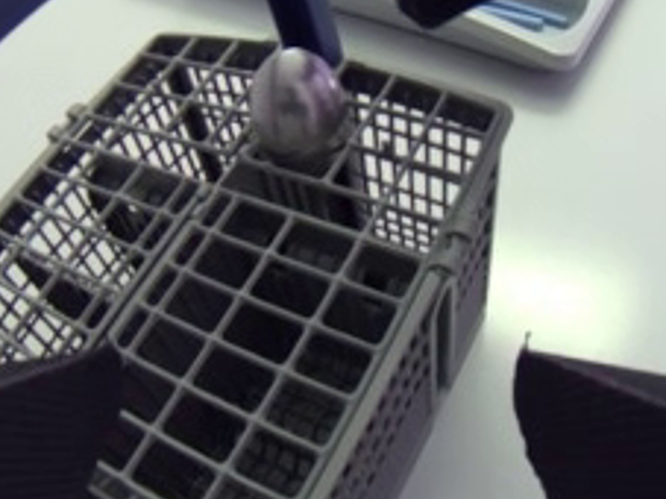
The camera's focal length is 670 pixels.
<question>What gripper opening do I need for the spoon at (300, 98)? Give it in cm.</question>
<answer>2.9 cm</answer>
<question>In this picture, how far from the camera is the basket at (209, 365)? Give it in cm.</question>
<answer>17.0 cm</answer>
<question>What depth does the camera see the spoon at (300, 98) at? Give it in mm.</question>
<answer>190 mm</answer>
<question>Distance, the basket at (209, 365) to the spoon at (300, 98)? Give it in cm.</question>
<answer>7.9 cm</answer>
